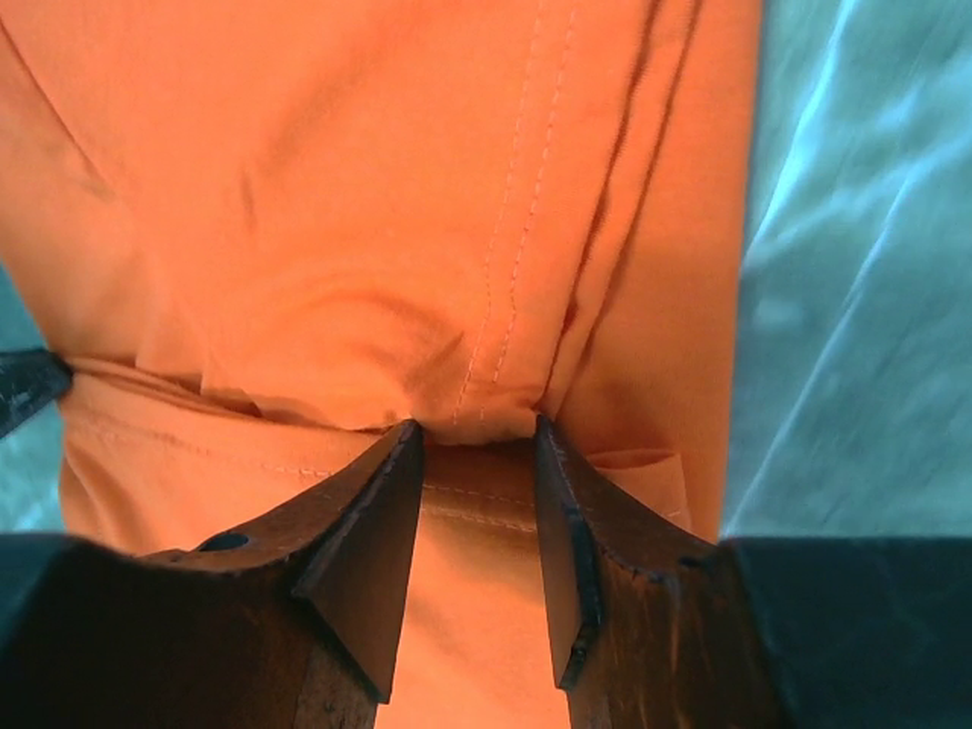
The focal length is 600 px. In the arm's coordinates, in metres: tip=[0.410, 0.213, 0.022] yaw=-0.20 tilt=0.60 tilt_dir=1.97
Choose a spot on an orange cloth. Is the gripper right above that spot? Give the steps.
Orange cloth: pixel (301, 227)
Spot straight below the gripper: (476, 435)
Error right in the image ≈ -0.046 m
Error up in the image ≈ 0.049 m
Image right, in the arm's axes = (cos(yaw), sin(yaw)) = (cos(-0.20), sin(-0.20)) = (0.980, -0.199)
Image up, in the arm's axes = (-sin(yaw), cos(yaw)) = (0.199, 0.980)
Move = error right * image right + error up * image up = -0.046 * (0.980, -0.199) + 0.049 * (0.199, 0.980) = (-0.035, 0.057) m
Goal = tip + move = (0.410, 0.213) + (-0.035, 0.057) = (0.375, 0.270) m
Distance to move = sqrt((-0.035)^2 + 0.057^2) = 0.067 m
Lined up (within 0.02 m)? 0.067 >= 0.02, so no
